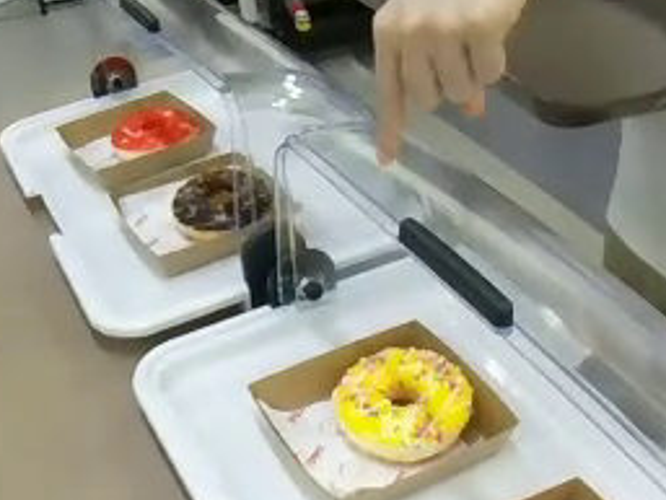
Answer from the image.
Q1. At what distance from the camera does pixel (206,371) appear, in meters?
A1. 0.704

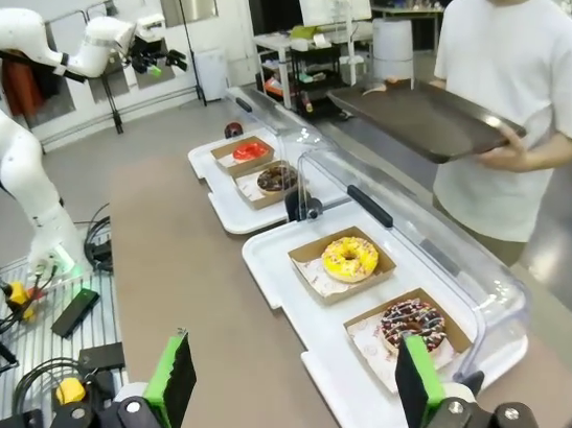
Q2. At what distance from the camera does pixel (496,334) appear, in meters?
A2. 0.361

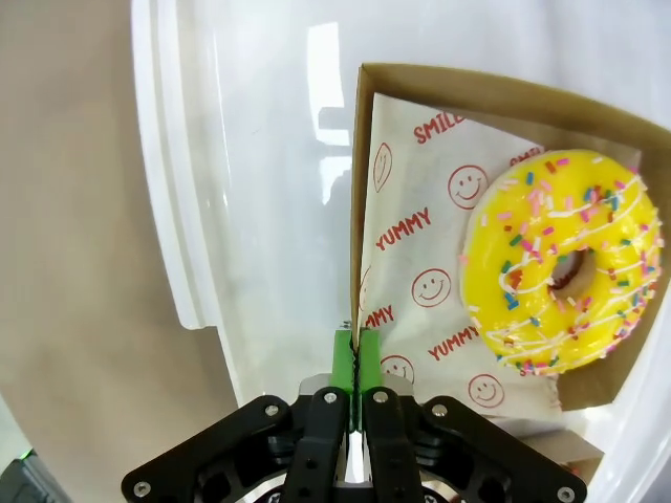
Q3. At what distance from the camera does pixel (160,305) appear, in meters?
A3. 0.186

